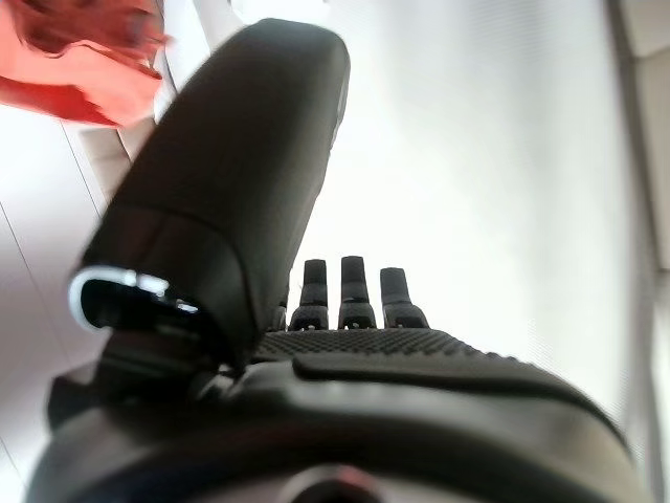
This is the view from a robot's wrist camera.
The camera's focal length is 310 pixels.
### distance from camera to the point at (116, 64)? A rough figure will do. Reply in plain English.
The z-distance from the camera to the point at (116, 64) is 363 millimetres.

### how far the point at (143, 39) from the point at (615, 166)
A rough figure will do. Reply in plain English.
The point at (143, 39) and the point at (615, 166) sit about 521 millimetres from each other.

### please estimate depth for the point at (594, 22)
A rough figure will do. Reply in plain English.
The distance between the camera and the point at (594, 22) comes out to 283 millimetres.

